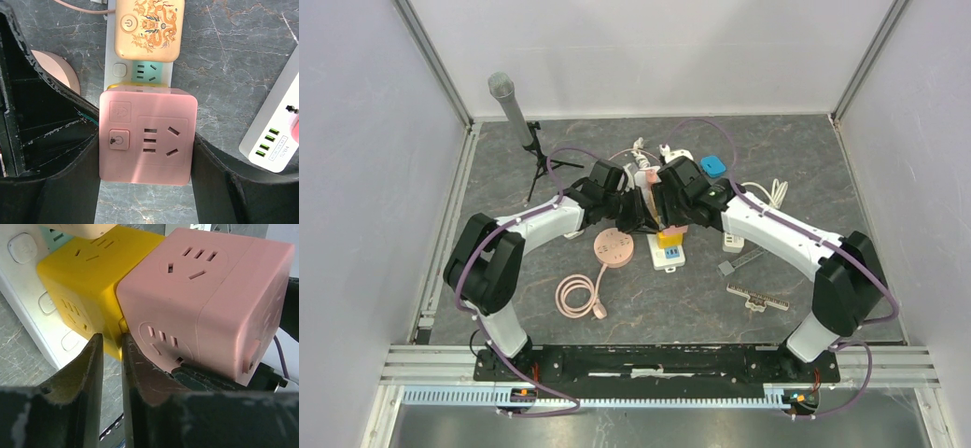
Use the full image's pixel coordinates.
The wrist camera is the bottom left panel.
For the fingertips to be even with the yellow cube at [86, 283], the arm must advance 0.013 m.
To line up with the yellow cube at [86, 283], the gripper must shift left.
